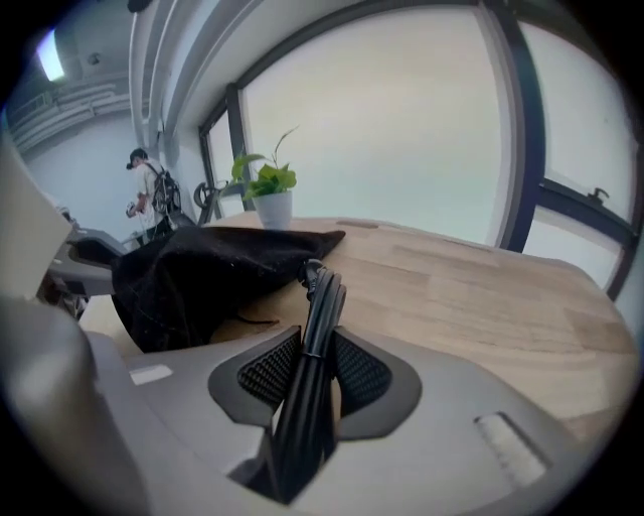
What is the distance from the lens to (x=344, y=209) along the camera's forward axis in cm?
81.5

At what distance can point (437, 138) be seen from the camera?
0.414m

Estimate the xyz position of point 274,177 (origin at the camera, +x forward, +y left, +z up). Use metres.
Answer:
(0.333, 0.108, 0.181)

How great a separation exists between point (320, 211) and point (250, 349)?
909mm

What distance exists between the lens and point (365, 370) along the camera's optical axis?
6.8 cm

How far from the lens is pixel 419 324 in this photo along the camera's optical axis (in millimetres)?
119

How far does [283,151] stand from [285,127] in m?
0.156

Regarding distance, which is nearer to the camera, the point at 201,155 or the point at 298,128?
the point at 298,128

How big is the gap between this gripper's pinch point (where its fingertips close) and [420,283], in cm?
14.6

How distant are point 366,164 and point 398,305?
0.698m

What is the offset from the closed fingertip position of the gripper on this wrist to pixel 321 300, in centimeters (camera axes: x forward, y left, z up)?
(0.3, -0.8, 1.8)

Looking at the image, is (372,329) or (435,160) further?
(435,160)

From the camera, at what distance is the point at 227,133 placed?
108.0cm

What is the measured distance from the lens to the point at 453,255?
0.695 ft

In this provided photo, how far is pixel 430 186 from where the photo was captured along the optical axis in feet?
1.702

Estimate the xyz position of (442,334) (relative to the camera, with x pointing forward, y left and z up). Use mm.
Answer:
(104, -109, -71)

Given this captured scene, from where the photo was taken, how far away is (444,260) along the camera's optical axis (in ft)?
0.662

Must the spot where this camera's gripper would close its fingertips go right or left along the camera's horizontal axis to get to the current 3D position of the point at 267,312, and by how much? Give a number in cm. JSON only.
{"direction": "left", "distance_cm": 4.7}

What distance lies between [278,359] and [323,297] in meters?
0.052

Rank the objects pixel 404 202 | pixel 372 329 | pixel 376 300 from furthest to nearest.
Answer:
pixel 404 202 > pixel 376 300 > pixel 372 329

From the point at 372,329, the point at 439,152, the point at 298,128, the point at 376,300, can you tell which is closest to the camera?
the point at 372,329

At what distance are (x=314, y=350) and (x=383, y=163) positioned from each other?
0.741 metres

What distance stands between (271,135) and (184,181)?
4.683 ft

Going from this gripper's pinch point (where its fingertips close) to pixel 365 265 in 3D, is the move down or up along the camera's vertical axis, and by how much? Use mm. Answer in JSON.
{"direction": "up", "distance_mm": 36}

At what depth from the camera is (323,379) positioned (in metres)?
0.087

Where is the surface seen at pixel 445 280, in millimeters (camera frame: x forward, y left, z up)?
(163, -164, -35)

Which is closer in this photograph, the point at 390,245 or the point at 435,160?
the point at 390,245
